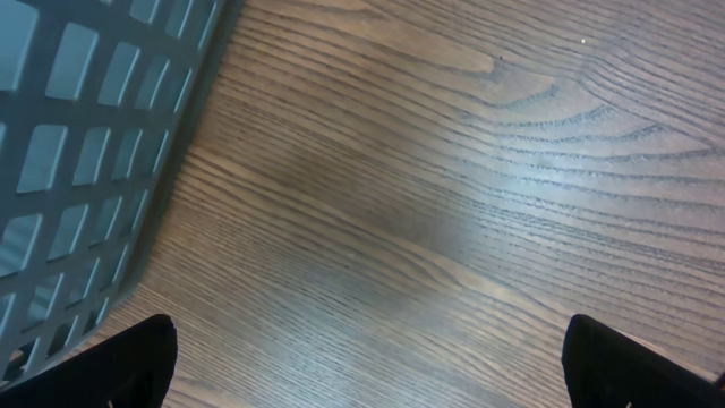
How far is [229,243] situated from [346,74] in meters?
0.140

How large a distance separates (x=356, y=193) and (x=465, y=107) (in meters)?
0.087

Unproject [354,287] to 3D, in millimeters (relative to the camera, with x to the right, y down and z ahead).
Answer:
(-7, 56, 250)

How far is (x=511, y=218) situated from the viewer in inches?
9.12

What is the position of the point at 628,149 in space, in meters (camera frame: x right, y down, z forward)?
(0.158, -0.034, 0.218)

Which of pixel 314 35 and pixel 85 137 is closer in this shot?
pixel 85 137

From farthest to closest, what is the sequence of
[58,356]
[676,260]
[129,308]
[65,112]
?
[129,308] → [676,260] → [58,356] → [65,112]

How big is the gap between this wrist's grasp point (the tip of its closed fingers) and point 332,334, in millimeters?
172

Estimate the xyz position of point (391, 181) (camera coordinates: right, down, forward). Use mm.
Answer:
(17, -15, 239)

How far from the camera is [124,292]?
0.250 meters

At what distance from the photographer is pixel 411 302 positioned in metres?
0.246

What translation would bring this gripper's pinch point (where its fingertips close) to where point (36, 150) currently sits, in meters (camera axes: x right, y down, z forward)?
(-0.114, -0.053, 0.033)

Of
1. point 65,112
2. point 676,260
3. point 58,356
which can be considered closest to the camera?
point 65,112

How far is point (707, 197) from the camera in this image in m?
0.216

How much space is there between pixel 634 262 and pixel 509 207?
0.083 metres

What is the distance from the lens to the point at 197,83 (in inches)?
8.90

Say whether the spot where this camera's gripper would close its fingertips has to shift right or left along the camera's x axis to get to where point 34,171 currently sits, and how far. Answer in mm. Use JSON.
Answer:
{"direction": "left", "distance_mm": 118}

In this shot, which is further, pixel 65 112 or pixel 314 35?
pixel 314 35

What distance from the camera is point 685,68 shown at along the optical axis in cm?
20.9

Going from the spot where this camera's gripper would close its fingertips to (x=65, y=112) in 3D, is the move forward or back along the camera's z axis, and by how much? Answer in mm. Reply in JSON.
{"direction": "forward", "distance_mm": 38}

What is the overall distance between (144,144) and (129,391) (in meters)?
0.146

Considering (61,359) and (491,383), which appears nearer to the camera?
(61,359)

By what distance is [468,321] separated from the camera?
243 mm

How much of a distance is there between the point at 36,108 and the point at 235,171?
132 mm

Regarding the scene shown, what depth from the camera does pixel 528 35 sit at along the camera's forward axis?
0.218m

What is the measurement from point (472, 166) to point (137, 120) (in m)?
0.187

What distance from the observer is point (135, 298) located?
0.273 metres
